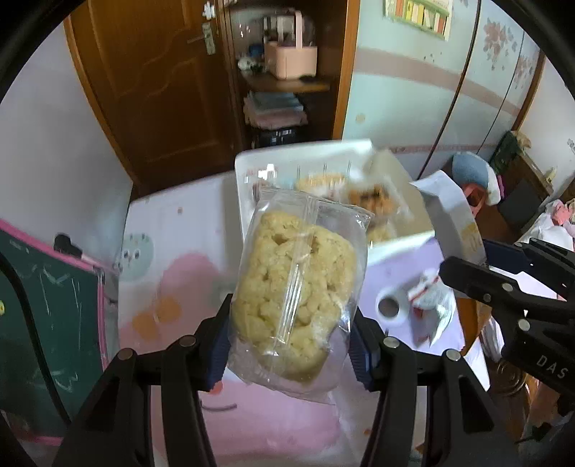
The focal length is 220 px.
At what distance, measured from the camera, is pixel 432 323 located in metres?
0.273

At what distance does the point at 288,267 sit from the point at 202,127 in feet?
4.626

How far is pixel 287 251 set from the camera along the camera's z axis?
0.308 feet

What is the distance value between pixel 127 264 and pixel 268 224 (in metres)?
0.420

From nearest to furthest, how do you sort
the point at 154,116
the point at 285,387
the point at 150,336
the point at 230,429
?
the point at 285,387 → the point at 230,429 → the point at 150,336 → the point at 154,116

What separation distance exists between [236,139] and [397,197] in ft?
4.172

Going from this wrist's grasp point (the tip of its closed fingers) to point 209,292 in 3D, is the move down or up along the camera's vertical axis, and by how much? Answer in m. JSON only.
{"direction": "down", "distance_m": 0.046}

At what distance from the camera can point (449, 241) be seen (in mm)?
105

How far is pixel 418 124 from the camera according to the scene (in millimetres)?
905

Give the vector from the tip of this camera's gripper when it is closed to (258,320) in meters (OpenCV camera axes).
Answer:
(-0.011, -0.003, -0.044)

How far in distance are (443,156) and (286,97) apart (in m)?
1.140

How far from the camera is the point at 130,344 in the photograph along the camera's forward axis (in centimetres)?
29.1

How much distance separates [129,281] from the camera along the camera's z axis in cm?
35.2

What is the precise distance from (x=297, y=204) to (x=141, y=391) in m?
0.107

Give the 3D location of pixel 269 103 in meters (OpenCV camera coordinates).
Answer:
(-0.088, -0.739, 1.002)

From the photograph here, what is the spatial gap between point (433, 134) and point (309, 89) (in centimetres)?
84.2

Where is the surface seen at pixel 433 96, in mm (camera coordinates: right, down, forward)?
(747, -744, 745)

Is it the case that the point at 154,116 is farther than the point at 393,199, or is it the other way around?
the point at 154,116

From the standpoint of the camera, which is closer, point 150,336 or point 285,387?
point 285,387

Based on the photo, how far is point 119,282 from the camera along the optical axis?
0.350 meters

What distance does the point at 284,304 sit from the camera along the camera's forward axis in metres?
0.087

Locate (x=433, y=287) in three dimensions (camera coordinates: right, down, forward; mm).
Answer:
(235, 69, 289)

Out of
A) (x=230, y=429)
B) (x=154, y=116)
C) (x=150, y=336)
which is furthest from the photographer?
(x=154, y=116)

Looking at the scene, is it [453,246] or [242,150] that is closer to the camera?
[453,246]

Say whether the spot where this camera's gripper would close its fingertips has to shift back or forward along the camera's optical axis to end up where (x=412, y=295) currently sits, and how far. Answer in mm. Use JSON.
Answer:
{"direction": "forward", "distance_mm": 159}

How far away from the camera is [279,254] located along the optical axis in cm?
9.4

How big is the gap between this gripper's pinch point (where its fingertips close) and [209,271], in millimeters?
268
